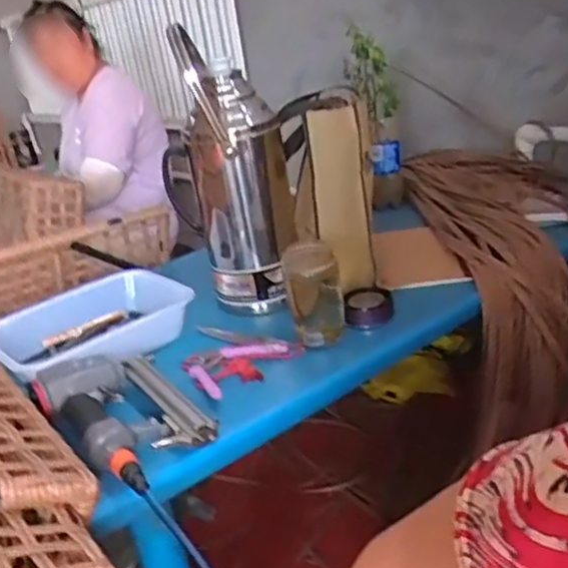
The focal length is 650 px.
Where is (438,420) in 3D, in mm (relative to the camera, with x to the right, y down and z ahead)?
(416, 368, 1744)

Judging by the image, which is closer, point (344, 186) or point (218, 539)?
point (344, 186)

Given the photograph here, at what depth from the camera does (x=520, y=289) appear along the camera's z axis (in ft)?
3.560

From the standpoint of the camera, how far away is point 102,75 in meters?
2.105

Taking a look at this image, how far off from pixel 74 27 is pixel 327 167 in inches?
53.87

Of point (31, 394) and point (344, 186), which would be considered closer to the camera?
point (31, 394)

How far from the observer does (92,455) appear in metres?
0.733

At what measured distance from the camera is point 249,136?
3.366 feet

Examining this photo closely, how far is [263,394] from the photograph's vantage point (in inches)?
34.06

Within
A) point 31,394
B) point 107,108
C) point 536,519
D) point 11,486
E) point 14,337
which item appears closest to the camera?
point 536,519

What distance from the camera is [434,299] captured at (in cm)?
105.3

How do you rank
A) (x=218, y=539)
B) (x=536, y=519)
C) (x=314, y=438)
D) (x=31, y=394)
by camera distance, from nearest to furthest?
(x=536, y=519) < (x=31, y=394) < (x=218, y=539) < (x=314, y=438)

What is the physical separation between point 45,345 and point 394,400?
1002mm

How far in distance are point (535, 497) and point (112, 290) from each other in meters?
0.984

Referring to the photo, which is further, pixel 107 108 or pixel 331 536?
pixel 107 108

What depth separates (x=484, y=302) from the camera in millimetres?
1072

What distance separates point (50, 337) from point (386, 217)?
93.2 centimetres

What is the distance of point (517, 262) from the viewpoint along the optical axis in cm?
111.1

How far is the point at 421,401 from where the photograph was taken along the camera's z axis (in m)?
1.742

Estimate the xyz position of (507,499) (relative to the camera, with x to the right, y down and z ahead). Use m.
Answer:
(0.090, 0.086, 0.259)

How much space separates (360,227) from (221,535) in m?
0.654

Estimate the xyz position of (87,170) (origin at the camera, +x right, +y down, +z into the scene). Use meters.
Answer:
(-0.602, -0.347, 1.977)

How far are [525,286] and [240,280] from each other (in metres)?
0.478
